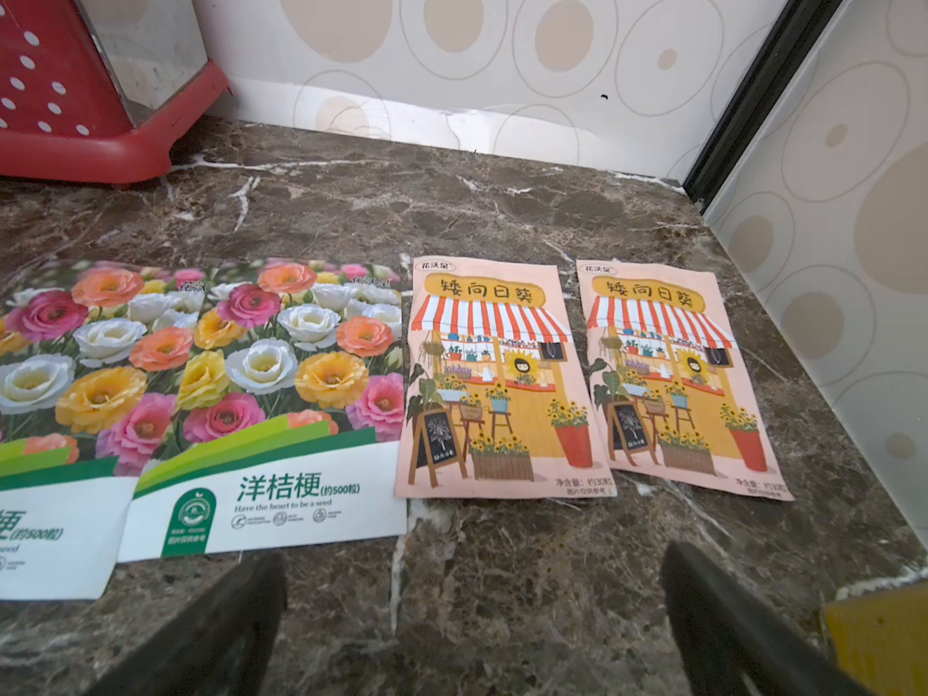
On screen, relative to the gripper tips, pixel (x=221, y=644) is lower.
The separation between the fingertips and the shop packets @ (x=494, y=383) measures 6 inches.
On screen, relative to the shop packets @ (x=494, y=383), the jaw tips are lower.
